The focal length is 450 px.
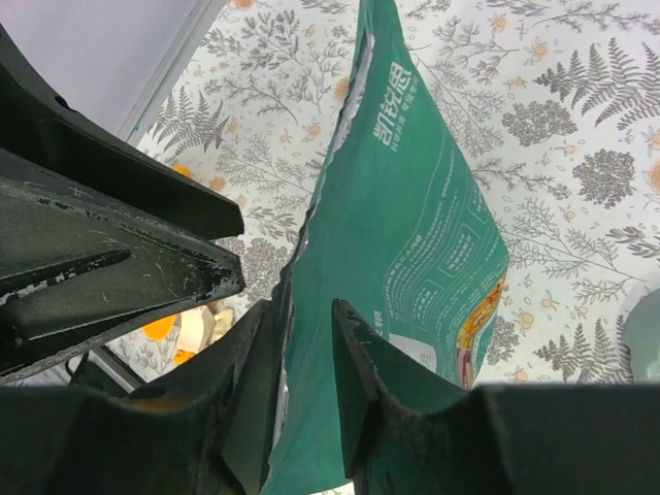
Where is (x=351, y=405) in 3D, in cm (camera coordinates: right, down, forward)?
(0.4, 3.4, 9.7)

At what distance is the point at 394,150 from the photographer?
0.20m

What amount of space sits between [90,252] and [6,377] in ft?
0.14

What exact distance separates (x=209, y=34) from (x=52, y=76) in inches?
8.73

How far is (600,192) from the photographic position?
1.577ft

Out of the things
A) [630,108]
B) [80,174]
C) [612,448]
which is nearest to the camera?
[612,448]

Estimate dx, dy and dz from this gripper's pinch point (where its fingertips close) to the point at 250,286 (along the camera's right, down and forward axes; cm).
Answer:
(-9.2, 2.9, 40.8)

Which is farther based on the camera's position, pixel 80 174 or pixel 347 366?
pixel 80 174

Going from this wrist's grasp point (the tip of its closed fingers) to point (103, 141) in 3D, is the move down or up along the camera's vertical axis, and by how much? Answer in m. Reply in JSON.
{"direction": "up", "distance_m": 0.059}

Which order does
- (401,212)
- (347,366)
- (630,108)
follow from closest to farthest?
(347,366) < (401,212) < (630,108)

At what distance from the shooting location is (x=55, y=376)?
0.61 meters

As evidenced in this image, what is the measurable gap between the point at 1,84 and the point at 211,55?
1.762 feet

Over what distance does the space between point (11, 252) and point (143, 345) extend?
1.648ft

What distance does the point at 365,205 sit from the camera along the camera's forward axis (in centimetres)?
19.1

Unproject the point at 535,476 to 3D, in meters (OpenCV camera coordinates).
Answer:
(0.014, 0.015, 0.030)

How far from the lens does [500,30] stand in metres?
0.54

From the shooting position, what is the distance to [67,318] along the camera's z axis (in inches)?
5.24

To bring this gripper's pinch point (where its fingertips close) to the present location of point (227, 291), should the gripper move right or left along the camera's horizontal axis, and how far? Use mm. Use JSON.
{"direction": "left", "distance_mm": 23}

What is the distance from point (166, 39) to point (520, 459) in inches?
30.77

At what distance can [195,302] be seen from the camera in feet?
0.46

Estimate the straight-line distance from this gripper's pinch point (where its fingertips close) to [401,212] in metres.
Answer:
0.09

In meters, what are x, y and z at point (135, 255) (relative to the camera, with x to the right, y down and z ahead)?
(-0.058, 0.002, 0.130)

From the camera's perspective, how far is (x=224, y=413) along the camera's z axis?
0.07 metres

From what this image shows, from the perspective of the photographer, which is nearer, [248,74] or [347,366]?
[347,366]

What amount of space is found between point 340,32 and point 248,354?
1.897ft

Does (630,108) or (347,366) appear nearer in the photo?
(347,366)

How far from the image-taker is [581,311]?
18.34 inches
